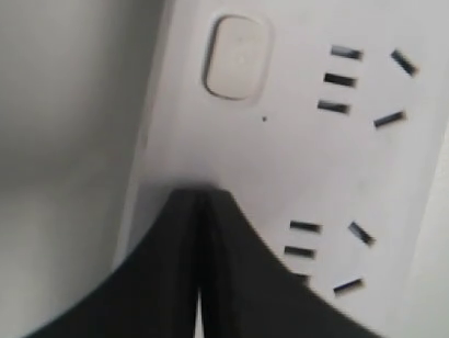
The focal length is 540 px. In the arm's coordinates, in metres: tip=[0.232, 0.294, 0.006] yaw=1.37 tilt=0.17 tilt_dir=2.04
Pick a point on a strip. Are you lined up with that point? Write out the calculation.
Strip: pixel (314, 0)
Where the gripper would land: (187, 218)
Error right in the image ~ 0.025 m
Error up in the image ~ 0.055 m
Image right, in the arm's axes = (cos(yaw), sin(yaw)) = (cos(1.37), sin(1.37)) = (0.199, 0.980)
Image up, in the arm's axes = (-sin(yaw), cos(yaw)) = (-0.980, 0.199)
Move = error right * image right + error up * image up = 0.025 * (0.199, 0.980) + 0.055 * (-0.980, 0.199) = (-0.049, 0.035) m
Target = tip + move = (0.232, 0.294) + (-0.049, 0.035) = (0.183, 0.329) m
Distance to move = sqrt((-0.049)**2 + 0.035**2) = 0.060 m
Lined up (within 0.02 m)? 0.060 >= 0.02, so no
